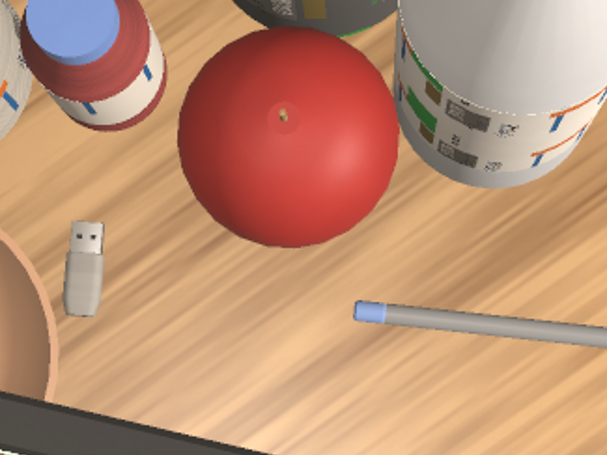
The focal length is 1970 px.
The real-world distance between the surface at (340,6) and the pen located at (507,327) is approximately 13.5 centimeters.
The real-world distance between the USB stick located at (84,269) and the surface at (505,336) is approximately 15.9 centimeters.
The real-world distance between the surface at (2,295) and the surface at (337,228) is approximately 13.3 centimeters.
